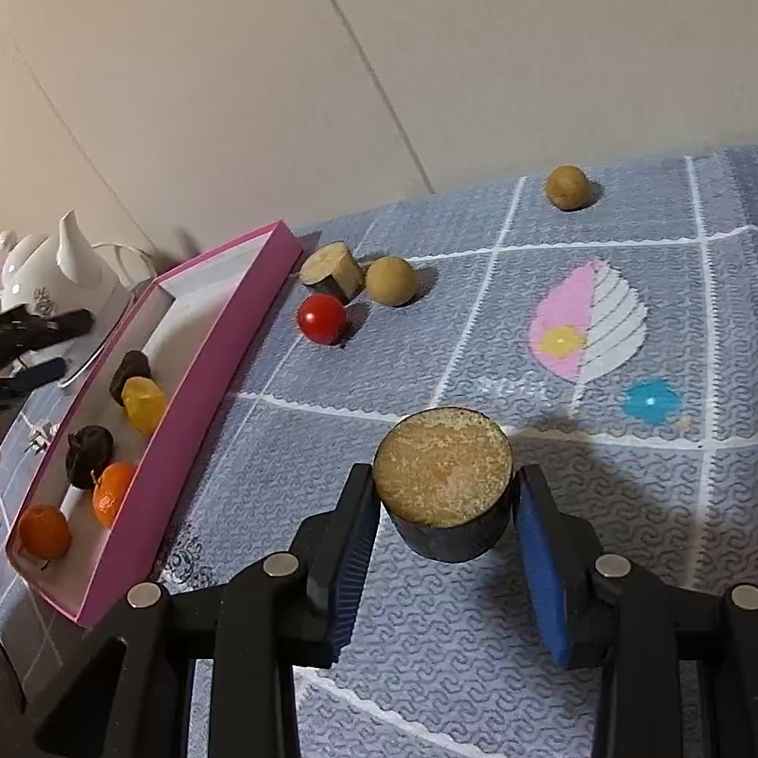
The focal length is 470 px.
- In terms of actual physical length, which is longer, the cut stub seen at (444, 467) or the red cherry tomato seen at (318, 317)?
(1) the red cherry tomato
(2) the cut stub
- 2
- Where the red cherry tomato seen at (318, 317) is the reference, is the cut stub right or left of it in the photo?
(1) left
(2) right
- 2
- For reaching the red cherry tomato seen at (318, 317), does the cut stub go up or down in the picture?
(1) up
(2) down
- 1
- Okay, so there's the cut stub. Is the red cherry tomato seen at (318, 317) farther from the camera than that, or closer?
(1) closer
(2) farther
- 2
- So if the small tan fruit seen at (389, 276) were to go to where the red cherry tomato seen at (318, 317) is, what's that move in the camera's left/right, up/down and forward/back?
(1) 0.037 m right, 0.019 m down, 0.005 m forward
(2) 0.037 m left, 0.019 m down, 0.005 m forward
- 2
